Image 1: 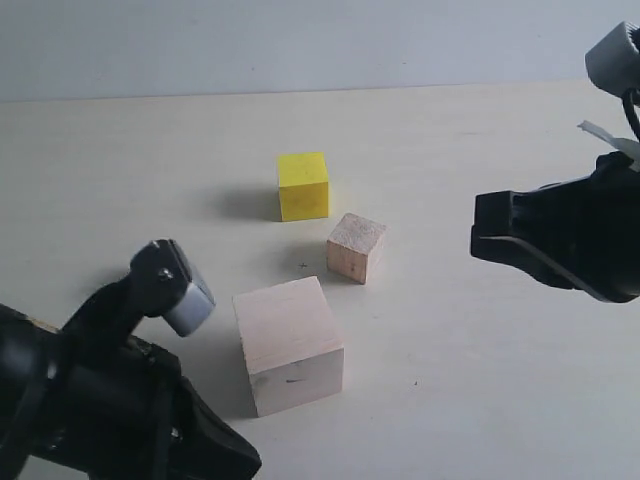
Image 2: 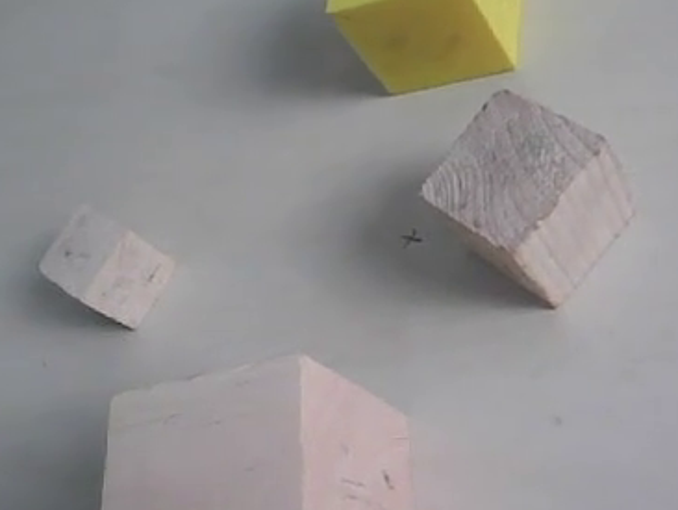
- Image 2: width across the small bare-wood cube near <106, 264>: 5.4 centimeters.
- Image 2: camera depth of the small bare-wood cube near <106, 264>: 41.7 centimeters.
